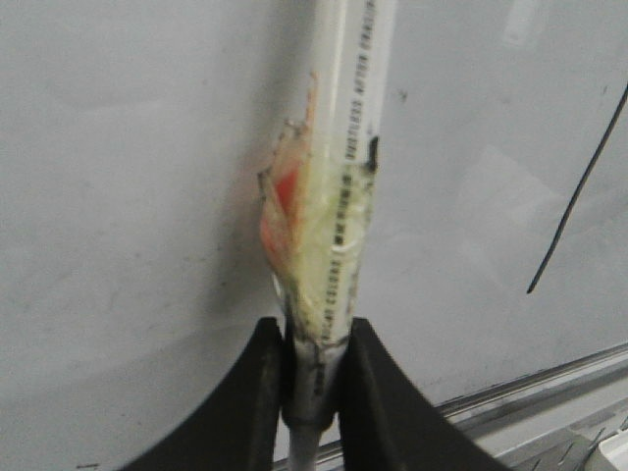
<question>The white marker at (339,196) is how far from the camera (centimeters)?</question>
<answer>8.7</answer>
<question>distance camera the point at (563,103)
In centimeters, please.</question>
<answer>14.7</answer>
<question>Which one is more distant from the lens: the point at (487,243) or the point at (413,445)?</question>
<answer>point at (487,243)</answer>
<question>Need depth of the point at (266,152) from the camera. In centimeters, please.</question>
<answer>10.8</answer>
<question>The white marker at (339,196) and the point at (377,324): distance (centimeters)?</question>
<answer>7.9</answer>
